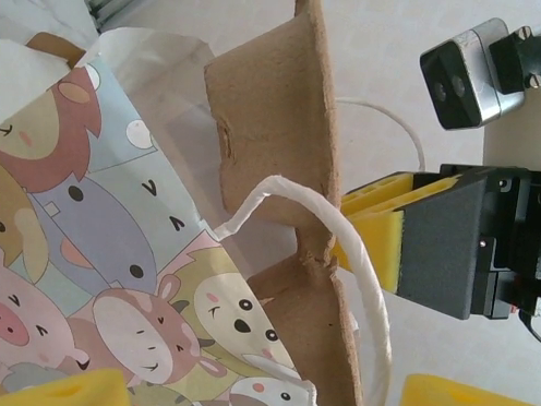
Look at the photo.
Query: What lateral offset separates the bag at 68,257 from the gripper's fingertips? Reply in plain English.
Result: Measured sideways from the fingers, the position of the bag at 68,257 is 79 millimeters left.
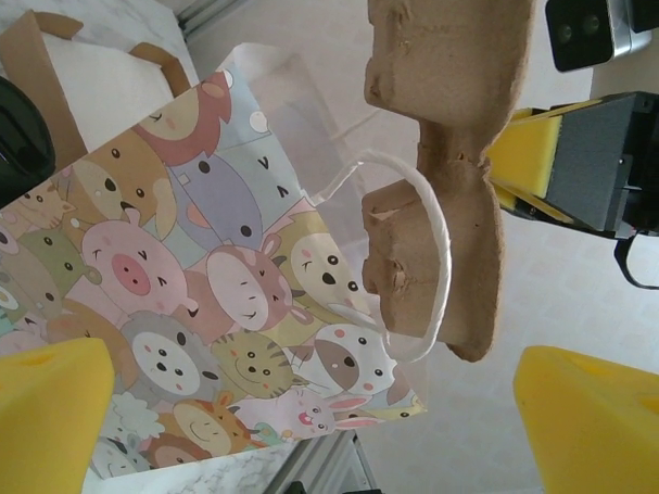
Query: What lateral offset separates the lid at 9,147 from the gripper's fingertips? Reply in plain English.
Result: Measured sideways from the fingers, the position of the lid at 9,147 is 181 millimeters left.
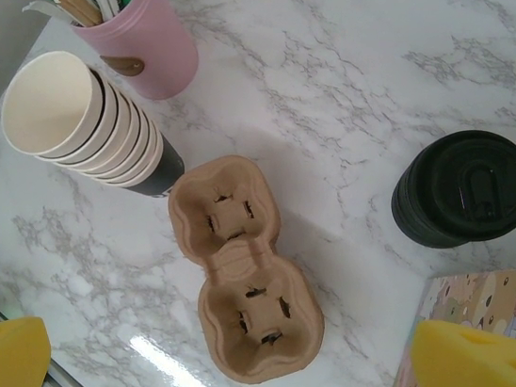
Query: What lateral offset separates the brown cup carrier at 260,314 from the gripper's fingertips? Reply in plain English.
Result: Measured sideways from the fingers, the position of the brown cup carrier at 260,314 is 30 millimeters right.
